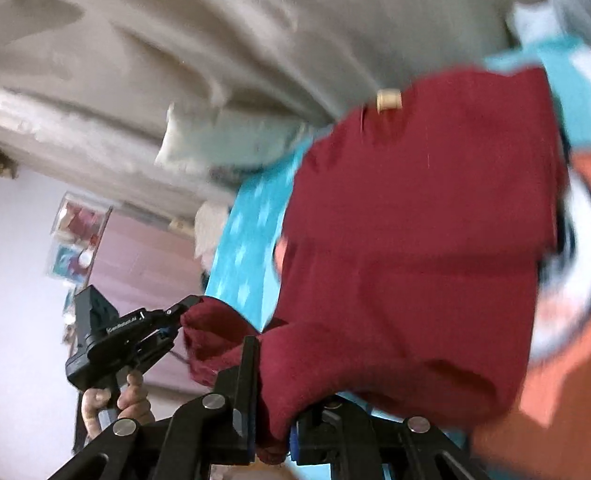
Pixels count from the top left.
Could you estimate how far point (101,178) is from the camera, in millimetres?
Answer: 1460 millimetres
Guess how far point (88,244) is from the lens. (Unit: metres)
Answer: 1.885 metres
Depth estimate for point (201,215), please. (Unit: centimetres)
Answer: 147.9 centimetres
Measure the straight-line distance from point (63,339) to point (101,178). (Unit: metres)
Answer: 1.347 metres
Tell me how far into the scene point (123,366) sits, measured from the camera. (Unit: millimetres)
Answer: 250 millimetres
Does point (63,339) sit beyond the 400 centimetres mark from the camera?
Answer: no
